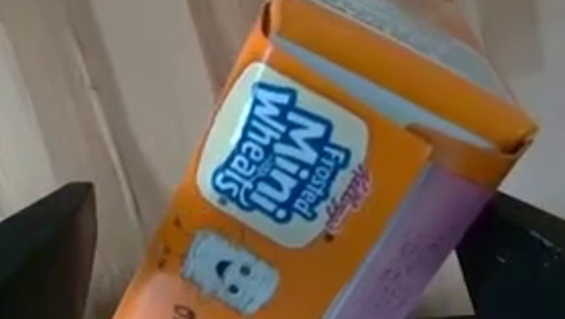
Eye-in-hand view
How far is the spot at pixel (78, 226) from me, looking through this camera? [cm] Leave out the unit.

9.4

Which object, the spot at pixel (533, 175) or the spot at pixel (265, 257), has more distance to the camera?

spot at pixel (533, 175)

From the camera's point of view, is the spot at pixel (228, 135) more than 17 centimeters away? Reply YES or NO.

NO.

Tell me how far into the scene the spot at pixel (175, 102) sits, measured from the camera. [cm] Leave out the unit.

22.7

